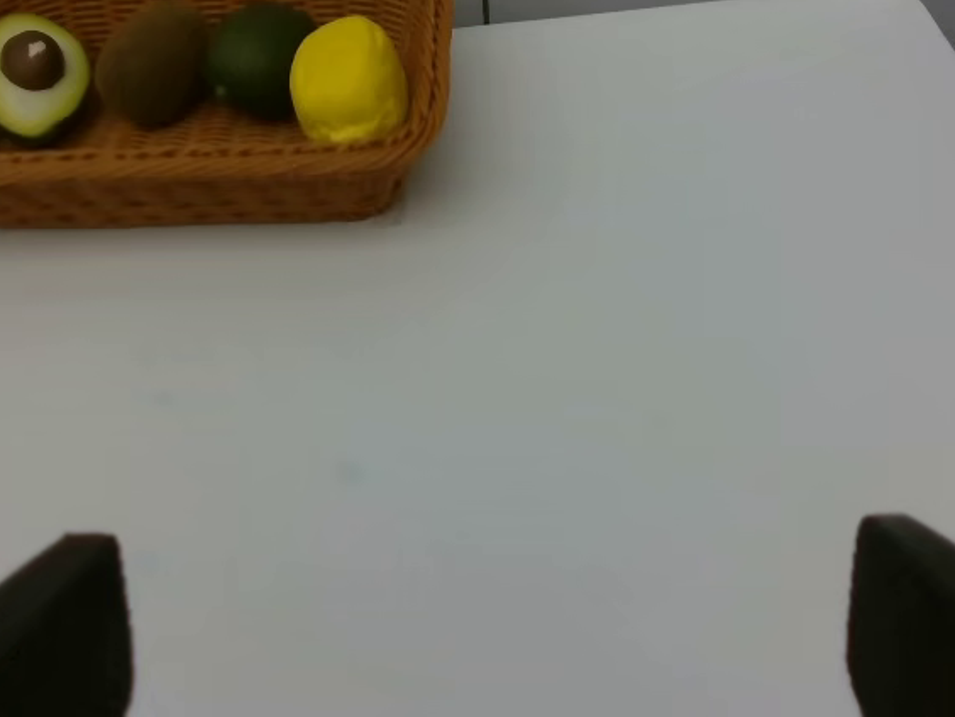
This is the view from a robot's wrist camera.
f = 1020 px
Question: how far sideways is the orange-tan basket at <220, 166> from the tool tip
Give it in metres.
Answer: 0.110 left

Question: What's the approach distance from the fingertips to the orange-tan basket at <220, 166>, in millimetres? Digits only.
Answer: 366

